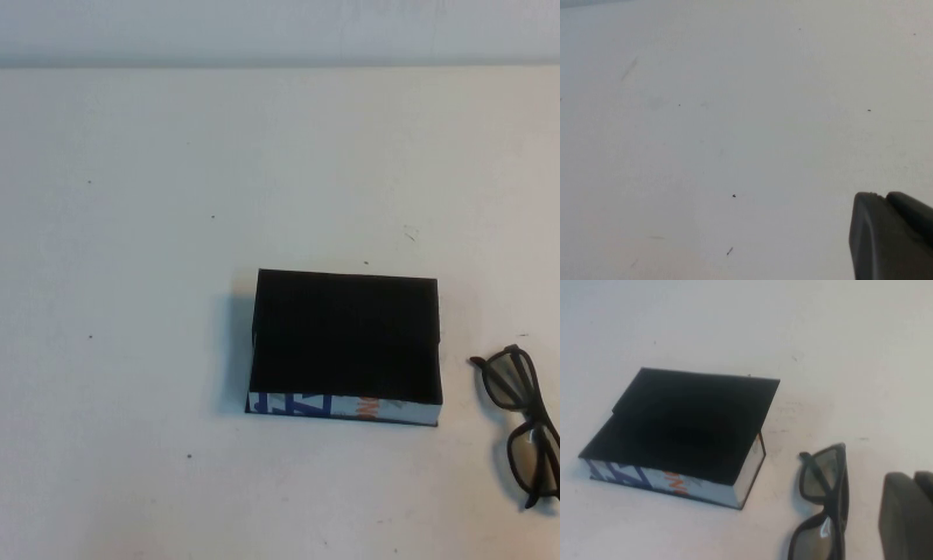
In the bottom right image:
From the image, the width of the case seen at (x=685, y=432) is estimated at 6.3 in.
